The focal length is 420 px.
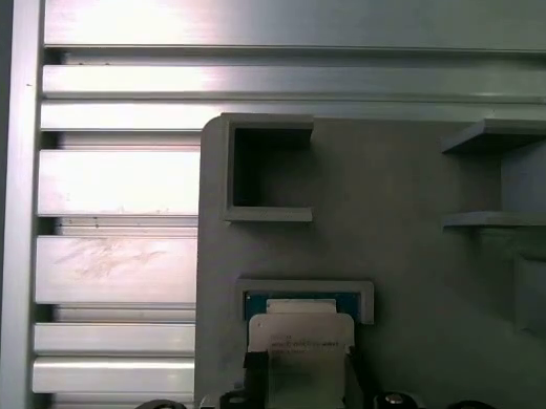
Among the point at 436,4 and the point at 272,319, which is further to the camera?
the point at 436,4

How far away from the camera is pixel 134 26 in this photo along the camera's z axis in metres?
0.198

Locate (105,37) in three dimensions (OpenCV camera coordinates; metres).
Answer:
(-0.079, -0.079, 0.198)

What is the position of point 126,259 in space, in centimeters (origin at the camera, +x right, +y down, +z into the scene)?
(-6.7, 2.5, 19.3)

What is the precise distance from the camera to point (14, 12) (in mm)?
199

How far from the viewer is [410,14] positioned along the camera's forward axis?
7.73 inches

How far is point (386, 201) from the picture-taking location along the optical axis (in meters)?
0.185

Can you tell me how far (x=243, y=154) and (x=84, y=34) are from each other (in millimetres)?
103

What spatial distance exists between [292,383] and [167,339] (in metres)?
0.064

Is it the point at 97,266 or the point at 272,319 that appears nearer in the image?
the point at 272,319

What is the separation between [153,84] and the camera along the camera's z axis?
0.197 meters

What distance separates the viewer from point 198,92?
0.645 feet

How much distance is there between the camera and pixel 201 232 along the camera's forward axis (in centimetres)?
18.6

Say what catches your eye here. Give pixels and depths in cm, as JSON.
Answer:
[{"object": "small square nest", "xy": [270, 168], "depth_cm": 18.6}, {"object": "cpu", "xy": [300, 348], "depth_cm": 16.1}]

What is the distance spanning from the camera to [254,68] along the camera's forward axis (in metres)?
0.197

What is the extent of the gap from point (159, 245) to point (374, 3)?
0.153 m

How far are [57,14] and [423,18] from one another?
174 mm
